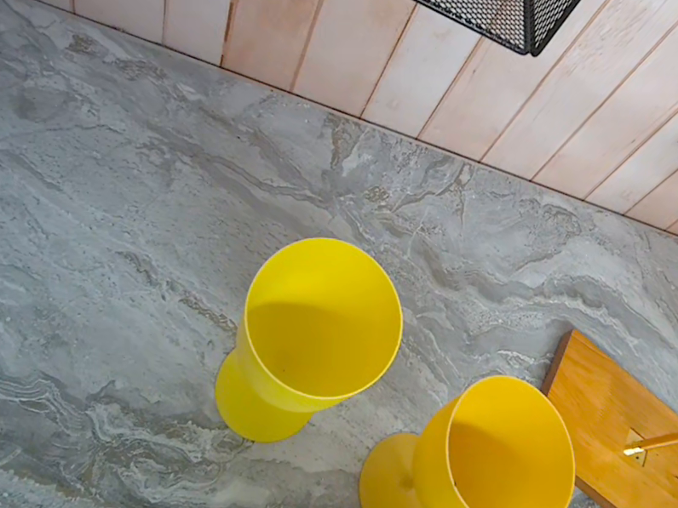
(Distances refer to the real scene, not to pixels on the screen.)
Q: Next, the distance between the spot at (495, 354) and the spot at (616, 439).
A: Just about 139 mm.
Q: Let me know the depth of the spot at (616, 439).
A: I'd estimate 500 mm.
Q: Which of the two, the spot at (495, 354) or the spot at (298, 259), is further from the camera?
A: The spot at (495, 354) is the more distant one.
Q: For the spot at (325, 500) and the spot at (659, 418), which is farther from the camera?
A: Probably the spot at (659, 418).
